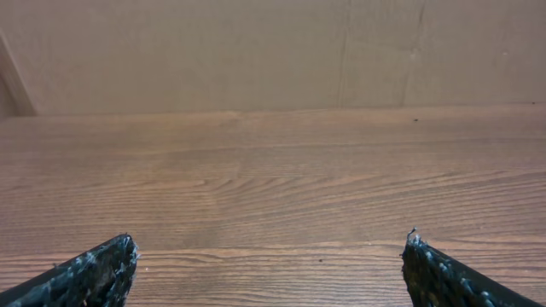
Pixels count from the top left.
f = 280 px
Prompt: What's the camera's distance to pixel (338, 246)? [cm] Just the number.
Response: 29.5

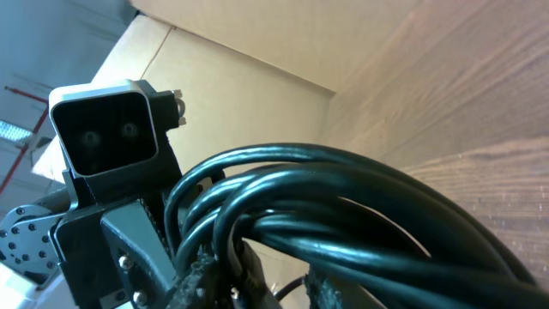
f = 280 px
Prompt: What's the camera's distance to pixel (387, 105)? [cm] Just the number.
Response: 54.5

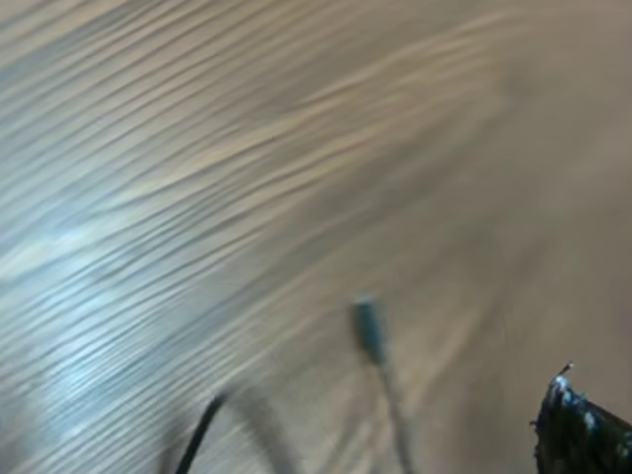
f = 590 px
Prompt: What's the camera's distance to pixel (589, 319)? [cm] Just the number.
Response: 42.2

